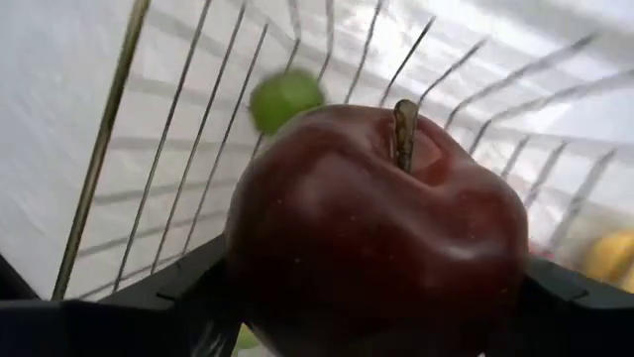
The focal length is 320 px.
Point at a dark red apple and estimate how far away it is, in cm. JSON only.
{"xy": [377, 253], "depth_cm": 5.9}
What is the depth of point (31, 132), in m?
0.280
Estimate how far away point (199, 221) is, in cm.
27.5
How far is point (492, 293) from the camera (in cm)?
6.1
